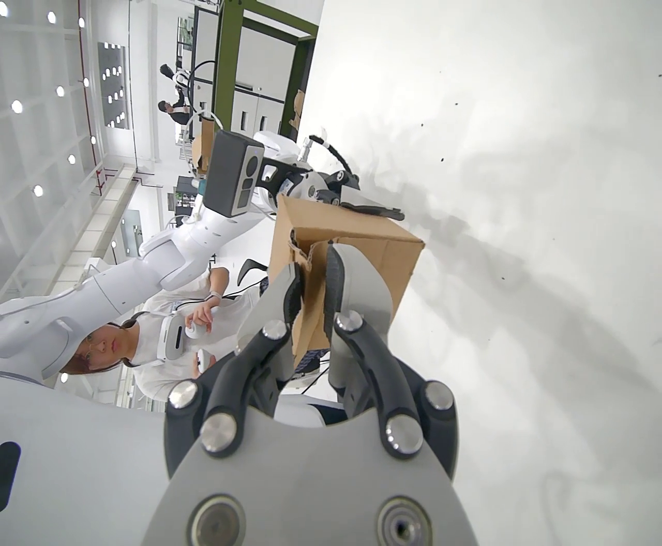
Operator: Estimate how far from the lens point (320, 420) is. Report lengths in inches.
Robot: Its depth is about 18.2 inches.
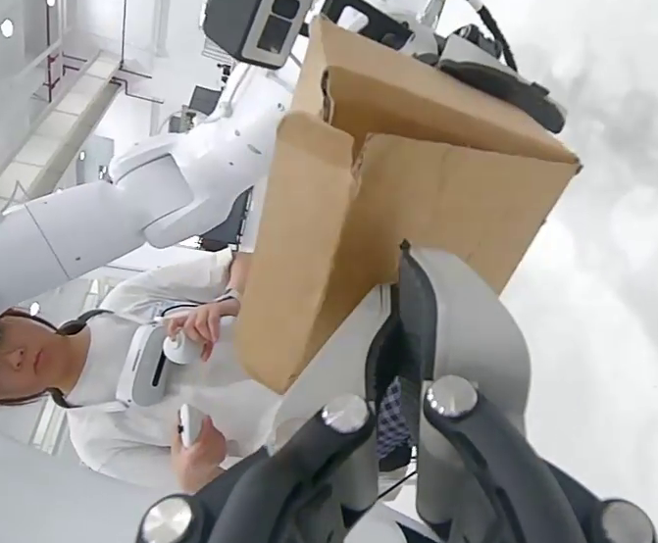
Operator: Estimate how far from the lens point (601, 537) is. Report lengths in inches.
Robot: Its depth is about 2.3 inches.
